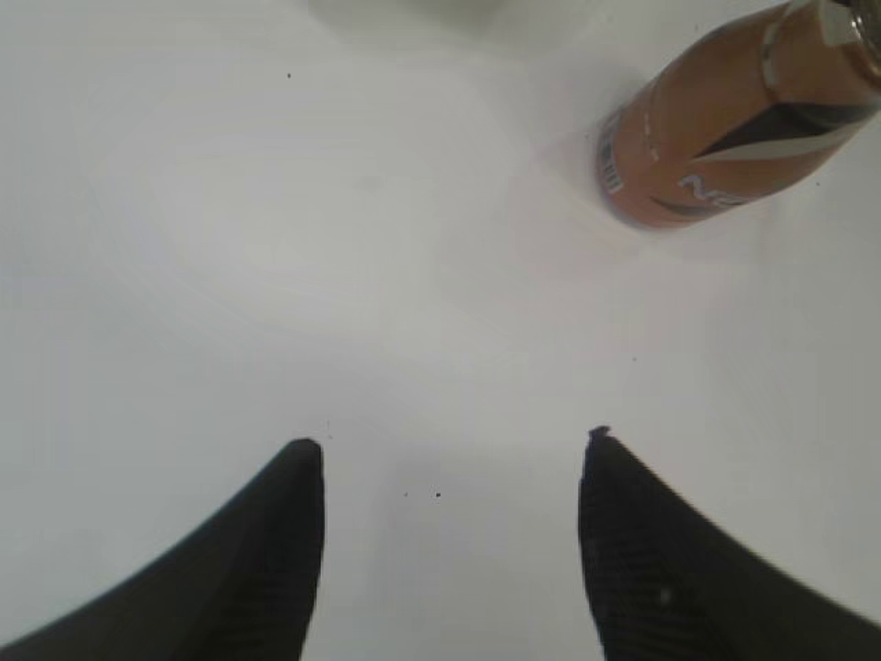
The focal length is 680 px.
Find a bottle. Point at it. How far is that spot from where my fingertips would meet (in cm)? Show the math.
Where the fingertips would meet: pixel (453, 487), depth: about 12.0 cm
Bottle: pixel (766, 97), depth: about 18.3 cm
Ahead = object depth - fingertip depth = 18.3 - 12.0 = 6.3 cm
Right of the fingertips: about 8.5 cm
Down from the fingertips: about -8.9 cm
Distance = sqrt(ahead^2 + right^2 + down^2) = sqrt(6.3^2 + 8.5^2 + (-8.9)^2) = 13.8 cm
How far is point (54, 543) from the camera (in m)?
0.250
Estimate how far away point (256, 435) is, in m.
0.262
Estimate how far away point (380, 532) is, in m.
0.267
